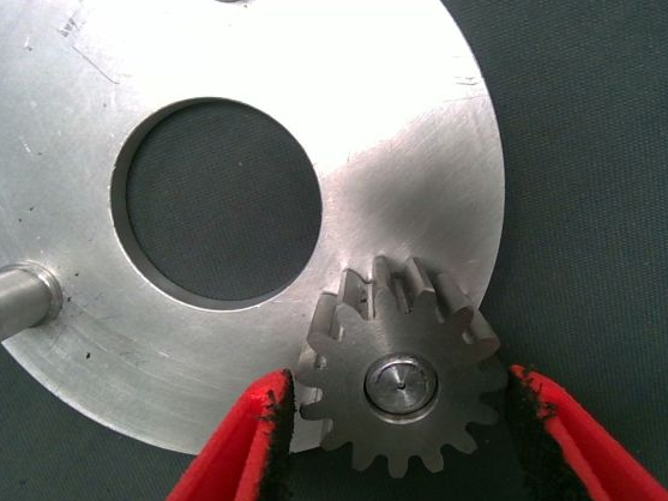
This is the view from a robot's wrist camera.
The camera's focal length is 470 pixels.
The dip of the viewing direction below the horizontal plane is 78°.
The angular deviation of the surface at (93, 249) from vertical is 87°.
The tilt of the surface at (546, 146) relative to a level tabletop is 0°.
